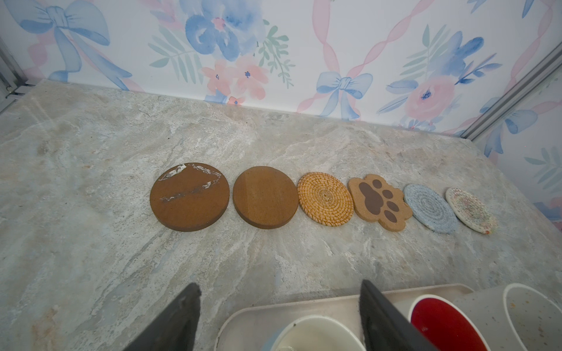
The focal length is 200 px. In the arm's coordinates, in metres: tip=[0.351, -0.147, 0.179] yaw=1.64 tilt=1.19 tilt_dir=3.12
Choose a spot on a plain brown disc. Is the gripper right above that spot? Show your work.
Plain brown disc: at (264, 192)
Going straight down, the gripper lands at: (244, 334)
Gap right in the picture ≈ 0.016 m
Gap up in the picture ≈ 0.174 m
Picture right, in the arm's axes = (cos(yaw), sin(yaw)) = (cos(1.64), sin(1.64)) = (-0.069, 0.998)
Picture up, in the arm's axes = (-sin(yaw), cos(yaw)) = (-0.998, -0.069)
Move = gap right × picture right + gap up × picture up = 0.016 × (-0.069, 0.998) + 0.174 × (-0.998, -0.069) = (-0.175, 0.004) m
Goal = tip + move = (0.351, -0.147) + (-0.175, 0.004) = (0.176, -0.143) m
Distance to move = √((-0.175)² + 0.004²) = 0.175 m
Lined up (within 0.02 m)? 0.175 ≥ 0.02, so no
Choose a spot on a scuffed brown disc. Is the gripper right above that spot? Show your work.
Scuffed brown disc: at (190, 193)
Going straight down, the gripper lands at: (244, 334)
Gap right in the picture ≈ -0.094 m
Gap up in the picture ≈ 0.157 m
Picture right, in the arm's axes = (cos(yaw), sin(yaw)) = (cos(1.64), sin(1.64)) = (-0.069, 0.998)
Picture up, in the arm's axes = (-sin(yaw), cos(yaw)) = (-0.998, -0.069)
Move = gap right × picture right + gap up × picture up = -0.094 × (-0.069, 0.998) + 0.157 × (-0.998, -0.069) = (-0.150, -0.105) m
Goal = tip + move = (0.351, -0.147) + (-0.150, -0.105) = (0.201, -0.252) m
Distance to move = √((-0.150)² + (-0.105)²) = 0.183 m
Lined up (within 0.02 m)? 0.183 ≥ 0.02, so no
